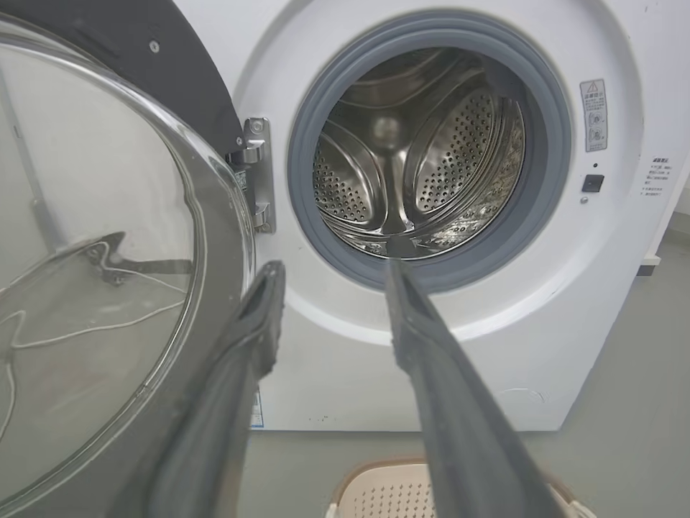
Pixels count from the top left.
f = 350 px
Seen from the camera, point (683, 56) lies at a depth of 34.3 centimetres.
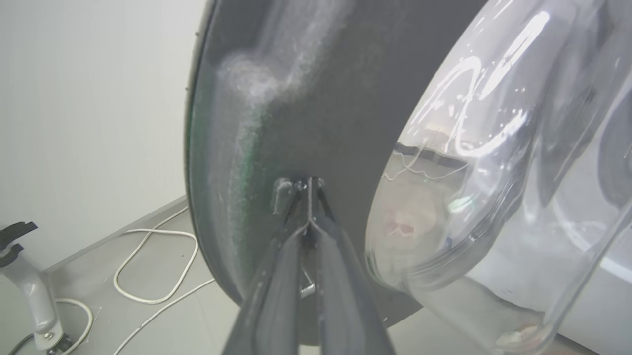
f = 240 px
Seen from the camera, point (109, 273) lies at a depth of 70.0 centimetres.
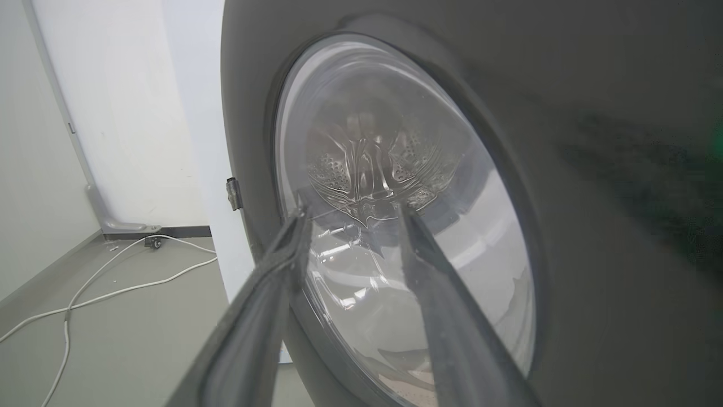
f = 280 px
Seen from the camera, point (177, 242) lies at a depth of 109.0 centimetres.
